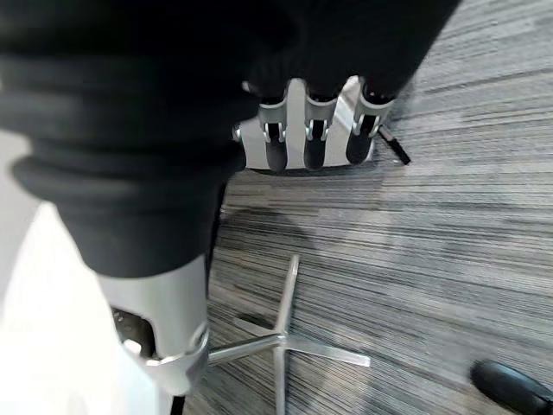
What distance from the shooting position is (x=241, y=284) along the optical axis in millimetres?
868

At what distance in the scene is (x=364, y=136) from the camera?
0.159 meters

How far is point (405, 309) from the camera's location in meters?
0.588

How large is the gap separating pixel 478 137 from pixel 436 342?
1.400ft

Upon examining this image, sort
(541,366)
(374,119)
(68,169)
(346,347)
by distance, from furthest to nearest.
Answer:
1. (346,347)
2. (541,366)
3. (374,119)
4. (68,169)

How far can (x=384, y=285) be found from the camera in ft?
2.039

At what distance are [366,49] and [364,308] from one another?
2.144ft

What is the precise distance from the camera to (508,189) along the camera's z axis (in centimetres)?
52.5

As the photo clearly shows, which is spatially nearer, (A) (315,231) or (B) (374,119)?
(B) (374,119)

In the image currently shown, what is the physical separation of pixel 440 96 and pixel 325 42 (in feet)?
2.356

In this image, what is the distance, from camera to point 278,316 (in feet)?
2.496

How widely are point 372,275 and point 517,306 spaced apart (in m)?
0.250

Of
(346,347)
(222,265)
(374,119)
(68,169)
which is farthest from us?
(222,265)

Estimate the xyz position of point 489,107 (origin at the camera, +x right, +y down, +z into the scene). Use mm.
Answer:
(463, -230, 565)

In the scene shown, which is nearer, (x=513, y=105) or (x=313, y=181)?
(x=513, y=105)

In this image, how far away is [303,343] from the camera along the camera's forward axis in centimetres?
69.1

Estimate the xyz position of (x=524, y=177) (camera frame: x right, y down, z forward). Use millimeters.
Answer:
(489, -79, 515)

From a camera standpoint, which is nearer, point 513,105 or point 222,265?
point 513,105

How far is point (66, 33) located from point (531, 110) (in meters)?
0.755

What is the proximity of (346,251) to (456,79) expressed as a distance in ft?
1.481

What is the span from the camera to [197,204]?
6.0 cm

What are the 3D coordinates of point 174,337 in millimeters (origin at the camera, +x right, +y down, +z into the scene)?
(-23, 30, 70)

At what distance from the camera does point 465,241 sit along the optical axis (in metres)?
0.550
